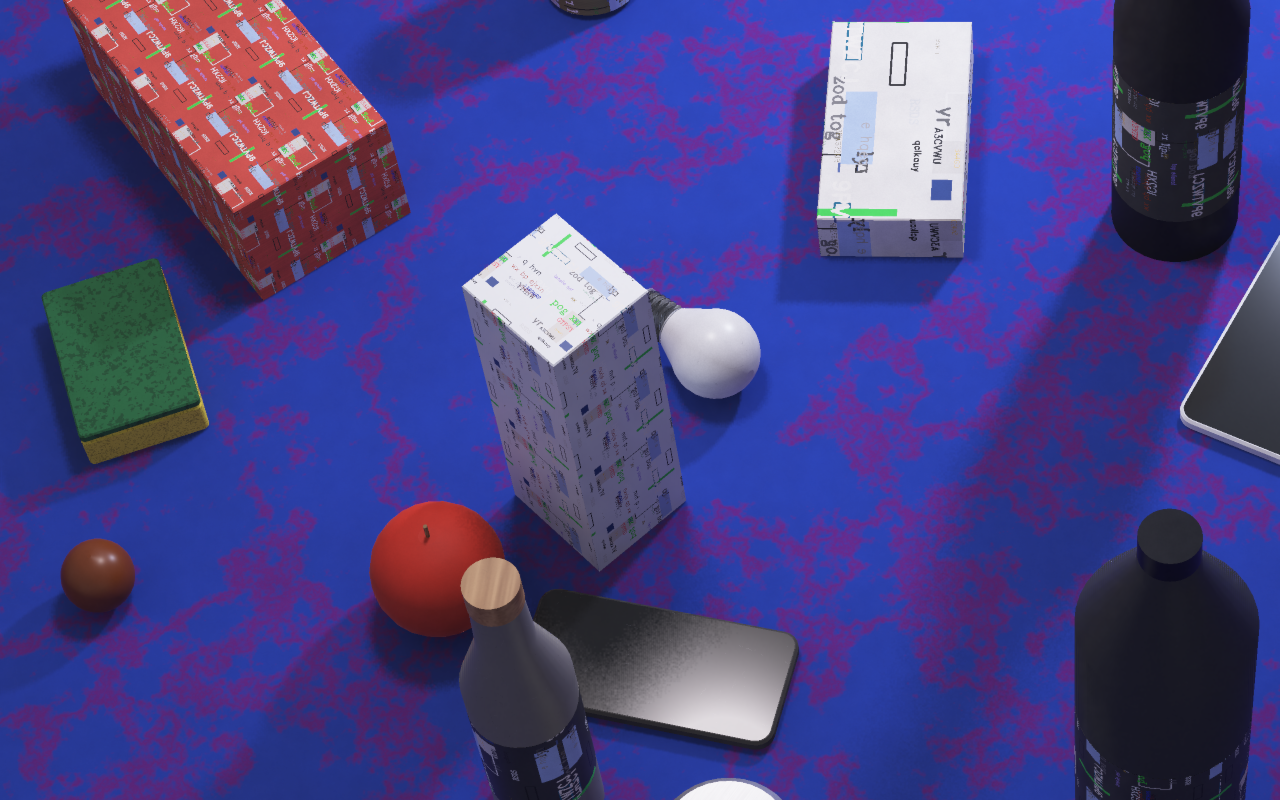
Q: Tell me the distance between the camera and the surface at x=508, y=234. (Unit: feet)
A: 6.9 feet
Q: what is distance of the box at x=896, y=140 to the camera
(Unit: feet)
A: 6.8 feet
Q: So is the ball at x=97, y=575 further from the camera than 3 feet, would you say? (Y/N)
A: Y
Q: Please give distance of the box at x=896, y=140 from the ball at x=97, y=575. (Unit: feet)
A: 1.8 feet
